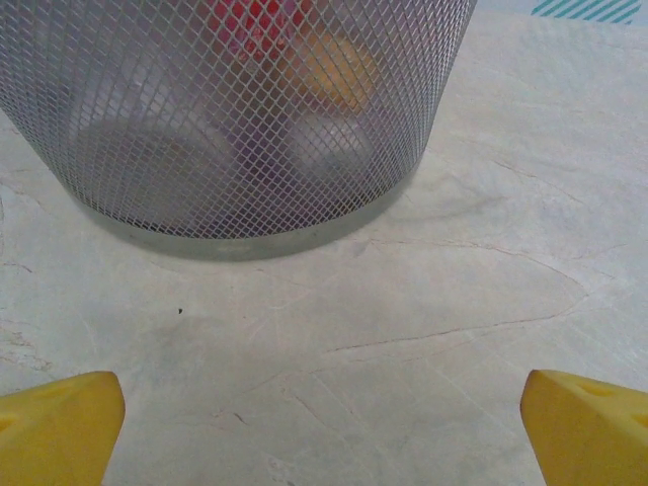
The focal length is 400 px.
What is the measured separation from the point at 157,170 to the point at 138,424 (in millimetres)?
88

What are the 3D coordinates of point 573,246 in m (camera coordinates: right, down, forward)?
(0.124, 0.001, 0.191)

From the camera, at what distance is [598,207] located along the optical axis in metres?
0.207

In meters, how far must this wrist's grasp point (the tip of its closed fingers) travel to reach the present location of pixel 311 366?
0.060

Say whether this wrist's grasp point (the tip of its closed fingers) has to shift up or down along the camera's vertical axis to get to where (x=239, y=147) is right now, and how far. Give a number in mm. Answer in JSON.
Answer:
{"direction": "up", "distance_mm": 66}

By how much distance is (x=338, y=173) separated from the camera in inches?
6.21

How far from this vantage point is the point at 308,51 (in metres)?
0.111

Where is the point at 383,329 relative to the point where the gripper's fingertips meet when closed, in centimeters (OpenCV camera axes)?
(2.6, -0.1, 6.9)

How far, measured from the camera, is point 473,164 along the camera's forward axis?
0.226 metres

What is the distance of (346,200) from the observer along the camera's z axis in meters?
0.173

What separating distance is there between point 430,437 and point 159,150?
0.133 m

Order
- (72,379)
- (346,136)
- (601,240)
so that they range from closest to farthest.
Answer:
(72,379) < (346,136) < (601,240)

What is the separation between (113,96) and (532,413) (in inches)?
5.40

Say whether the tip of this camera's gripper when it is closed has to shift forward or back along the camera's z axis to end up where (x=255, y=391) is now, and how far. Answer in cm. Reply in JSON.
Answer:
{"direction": "forward", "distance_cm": 5.3}

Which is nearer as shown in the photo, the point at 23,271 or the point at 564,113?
the point at 23,271

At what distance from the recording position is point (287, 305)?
16.7 cm

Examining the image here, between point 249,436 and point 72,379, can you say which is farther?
point 249,436

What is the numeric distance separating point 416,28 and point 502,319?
11.7cm

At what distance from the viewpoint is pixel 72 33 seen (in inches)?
3.94

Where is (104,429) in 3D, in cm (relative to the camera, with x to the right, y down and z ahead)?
(-4.7, 4.1, 8.6)

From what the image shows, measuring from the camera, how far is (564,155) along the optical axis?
23.2 cm

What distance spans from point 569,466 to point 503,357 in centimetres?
8.2

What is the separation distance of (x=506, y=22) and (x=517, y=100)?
0.410ft

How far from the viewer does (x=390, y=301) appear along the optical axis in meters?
0.170

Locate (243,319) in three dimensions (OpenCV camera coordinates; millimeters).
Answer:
(-31, 31, 163)

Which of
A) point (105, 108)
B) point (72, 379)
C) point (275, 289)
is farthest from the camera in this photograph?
point (275, 289)
